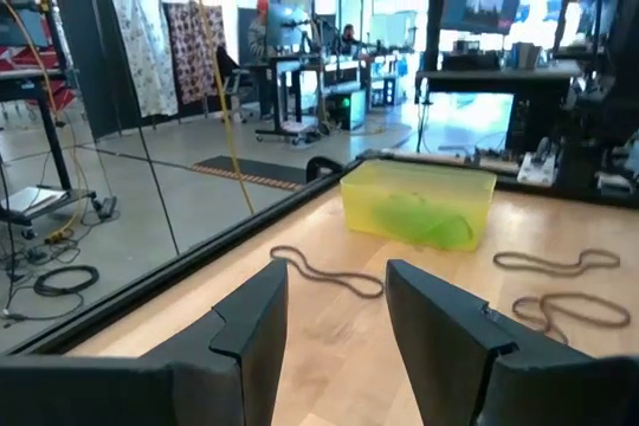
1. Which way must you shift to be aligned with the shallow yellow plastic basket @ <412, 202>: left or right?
Right
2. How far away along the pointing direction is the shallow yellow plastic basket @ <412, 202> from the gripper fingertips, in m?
Approximately 0.348 meters
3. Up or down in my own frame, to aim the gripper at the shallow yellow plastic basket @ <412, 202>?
Down
